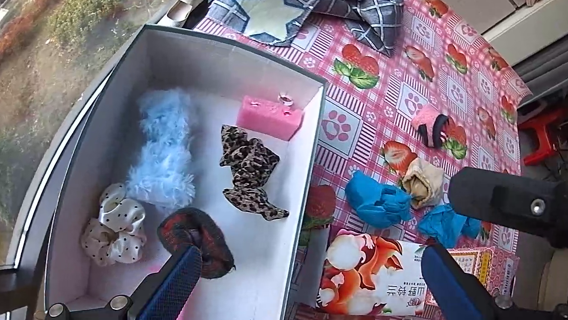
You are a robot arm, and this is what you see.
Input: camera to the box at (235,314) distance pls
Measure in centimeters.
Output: 25.3 cm
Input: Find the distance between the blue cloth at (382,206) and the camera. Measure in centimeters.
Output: 28.9 cm
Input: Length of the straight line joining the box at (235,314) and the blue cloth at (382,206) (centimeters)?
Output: 20.7 cm
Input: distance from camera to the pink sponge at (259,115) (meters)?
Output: 0.277 m
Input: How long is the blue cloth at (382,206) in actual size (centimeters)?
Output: 8.9 cm
